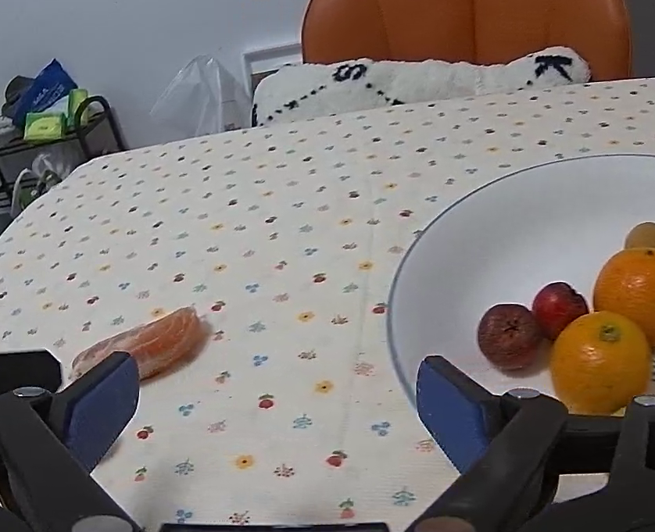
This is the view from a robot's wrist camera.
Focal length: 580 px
Operator: What's the spatial distance between the white plate at (517,208) and the surface at (510,489)? Use m. No need to be exact. Digits only.
Robot: 0.23
Operator: What's the distance to the white plate at (517,208) from the camera position? Use m. No need to be exact. Digits only.
Robot: 0.28
Operator: Let me know how far beyond the surface at (510,489) the surface at (259,315) sits along the viewing direction. Use m. No need to be exact. Digits only.
Robot: 0.23
Operator: How far away does the surface at (111,174) sit from the point where this was shot? Use m. No need to be exact. Digits only.
Robot: 0.52
Operator: From this vantage point, how far off is the surface at (475,315)? Use m. No need to be exact. Digits only.
Robot: 0.25
Operator: Straight-line distance, the surface at (463,130) to the surface at (255,66)? Use m. No need to be exact. Digits only.
Robot: 1.40
Operator: Identify whichever of the surface at (118,3) and the surface at (463,130) lies farther from the camera.
Robot: surface at (118,3)
